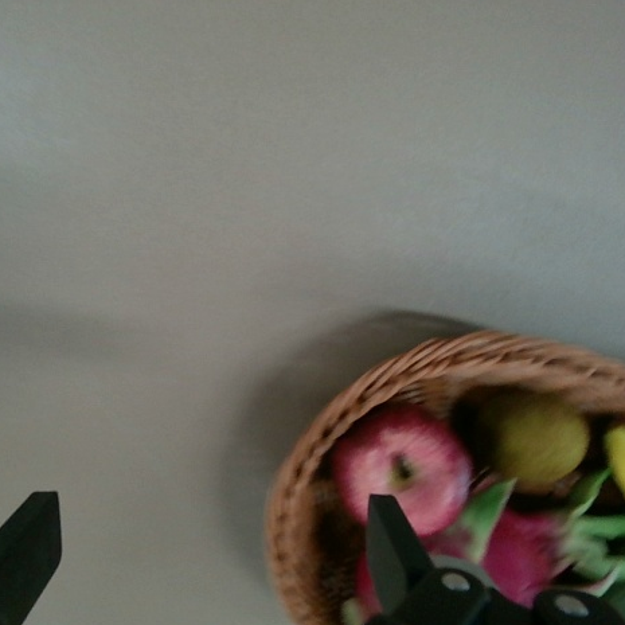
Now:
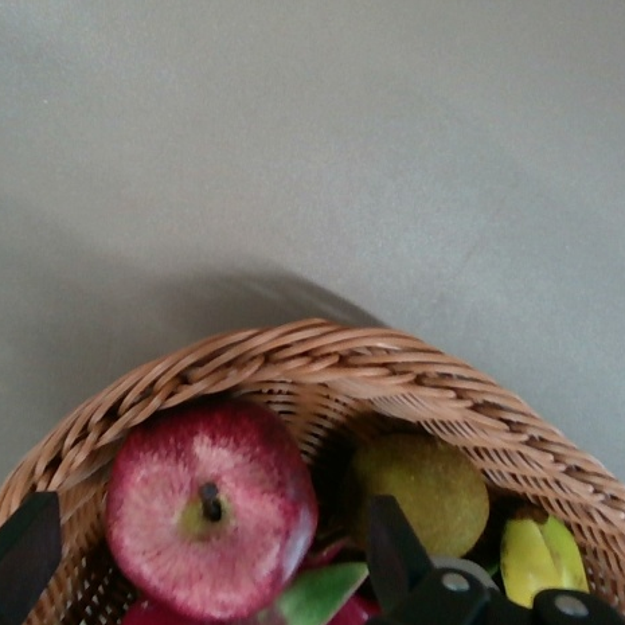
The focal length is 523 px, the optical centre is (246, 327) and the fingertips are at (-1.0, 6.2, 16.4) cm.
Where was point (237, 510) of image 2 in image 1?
[418, 468]
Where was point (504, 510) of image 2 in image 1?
[601, 424]
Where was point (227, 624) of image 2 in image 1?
[432, 540]
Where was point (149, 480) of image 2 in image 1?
[361, 464]
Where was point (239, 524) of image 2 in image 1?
[423, 475]
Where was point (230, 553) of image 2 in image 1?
[422, 493]
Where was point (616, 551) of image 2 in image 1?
out of view
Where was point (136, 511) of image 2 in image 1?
[359, 484]
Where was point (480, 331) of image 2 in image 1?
[539, 306]
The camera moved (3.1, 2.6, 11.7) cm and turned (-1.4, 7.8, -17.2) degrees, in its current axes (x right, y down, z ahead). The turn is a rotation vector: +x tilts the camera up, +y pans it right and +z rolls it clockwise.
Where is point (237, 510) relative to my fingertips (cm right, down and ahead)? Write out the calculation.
Match in image 1: (418, 468)
Lens distortion: small
Without the rotation = (418, 468) rotated by (1.4, -7.8, 17.2) degrees = (297, 483)
Shift in x = 297 − 237 = 60 px
Pixels from centre = 297 − 246 = 51 px
Depth = (focal length × move right − pixels from centre × move ahead) / shift = (523 × 3.1 − 51 × 11.7) / 60 = (1621.3 − 596.7) / 60 = 1024.6 / 60 = 17.1 cm
Right of the camera = (x − centre x) × depth / focal length = (237 − 246) × 17.1 / 523 = -0.3 cm
Down from the camera = (y − centre y) × depth / focal length = (510 − 327) × 17.1 / 523 = 6.0 cm
Offset = (right, down, depth) − fingertips = (-0.3, 6.0, 17.1) − (-1.0, 6.2, 16.4) = (0.7, -0.2, 0.7) cm
Between the fingers? maybe
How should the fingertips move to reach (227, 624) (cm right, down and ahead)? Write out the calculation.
Match in image 1: (432, 540)
Lens distortion: small
Without the rotation = (432, 540) rotated by (1.4, -7.8, 17.2) degrees = (289, 553)
Shift in y = 553 − 624 = -71 px
Pixels from centre = 553 − 327 = 226 px
Depth = (focal length × move down − pixels from centre × move ahead) / shift = (523 × 2.6 − 226 × 11.7) / (-71) = (1359.8 − 2644.2) / (-71) = -1284.4 / (-71) = 18.1 cm
Right of the camera = (x − centre x) × depth / focal length = (227 − 246) × 18.1 / 523 = -0.7 cm
Down from the camera = (y − centre y) × depth / focal length = (624 − 327) × 18.1 / 523 = 10.3 cm
Offset = (right, down, depth) − fingertips = (-0.7, 10.3, 18.1) − (-1.0, 6.2, 16.4) = (0.3, 4.1, 1.7) cm
Between the fingers? no
